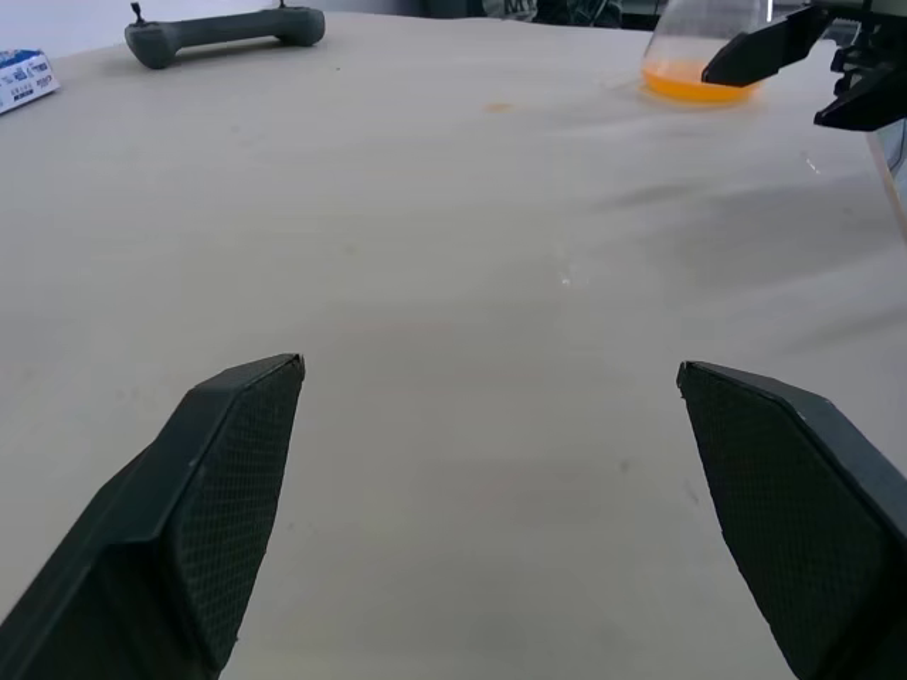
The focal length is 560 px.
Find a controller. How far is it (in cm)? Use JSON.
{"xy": [156, 41], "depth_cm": 55.2}
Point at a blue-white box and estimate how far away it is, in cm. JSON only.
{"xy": [26, 77], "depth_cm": 48.5}
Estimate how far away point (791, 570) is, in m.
0.070
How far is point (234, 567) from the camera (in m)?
0.071
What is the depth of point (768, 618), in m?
0.074
